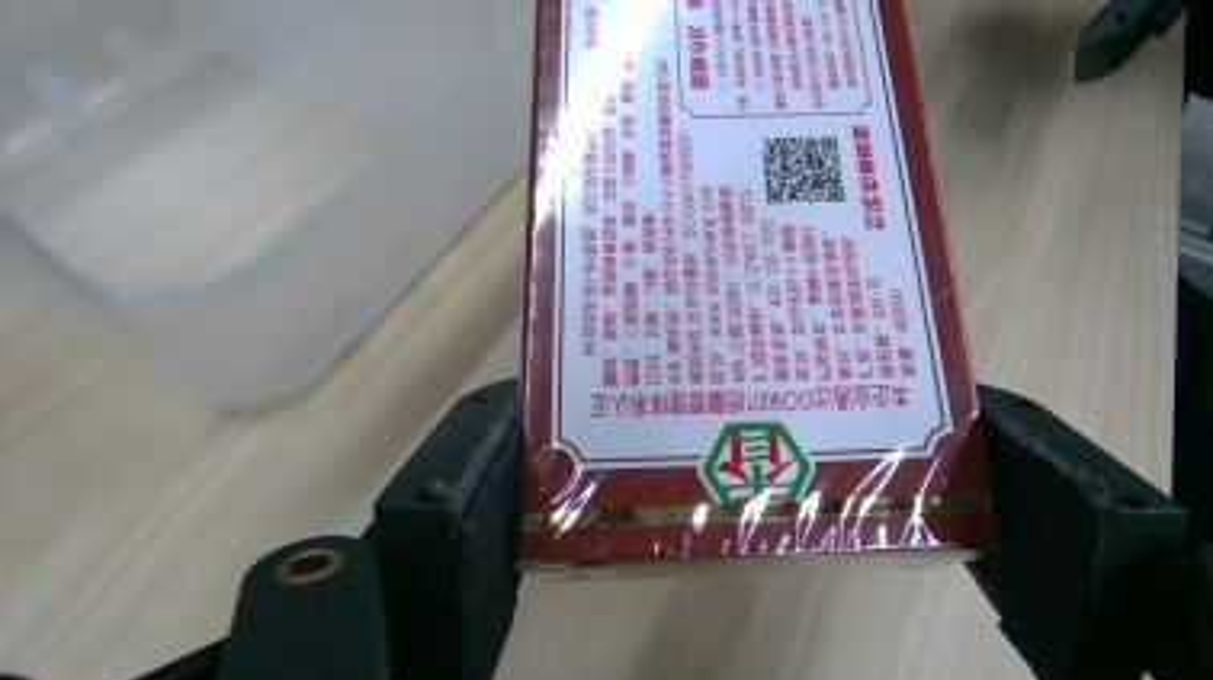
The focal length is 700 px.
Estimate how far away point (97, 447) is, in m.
0.16
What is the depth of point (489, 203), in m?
0.22
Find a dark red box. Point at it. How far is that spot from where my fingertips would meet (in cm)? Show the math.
Where the fingertips would meet: pixel (739, 431), depth ≈ 11.4 cm
Dark red box: pixel (746, 274), depth ≈ 9.2 cm
Ahead = object depth - fingertip depth = 9.2 - 11.4 = -2.2 cm
Right of the fingertips ≈ -0.1 cm
Down from the fingertips ≈ -2.2 cm
Straight-line distance = √(ahead² + right² + down²) = √((-2.2)² + (-0.1)² + (-2.2)²) = 3.1 cm
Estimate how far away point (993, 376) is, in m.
0.21
